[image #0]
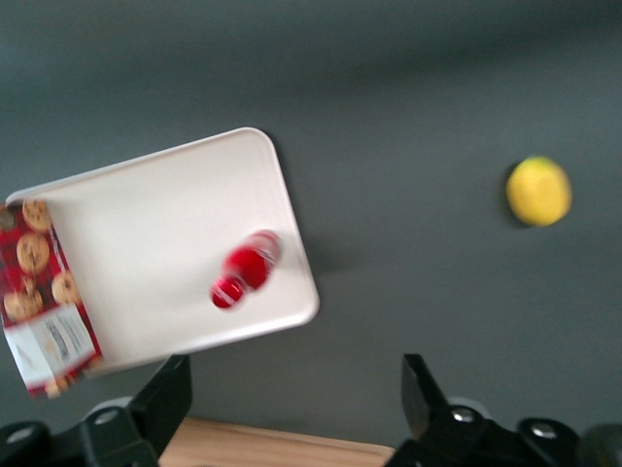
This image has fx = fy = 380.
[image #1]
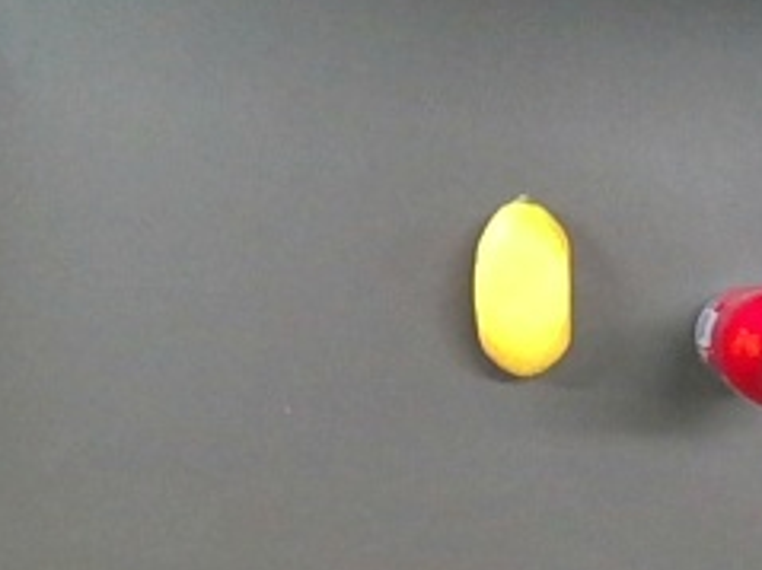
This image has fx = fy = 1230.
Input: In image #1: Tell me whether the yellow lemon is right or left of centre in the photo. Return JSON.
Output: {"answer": "right"}
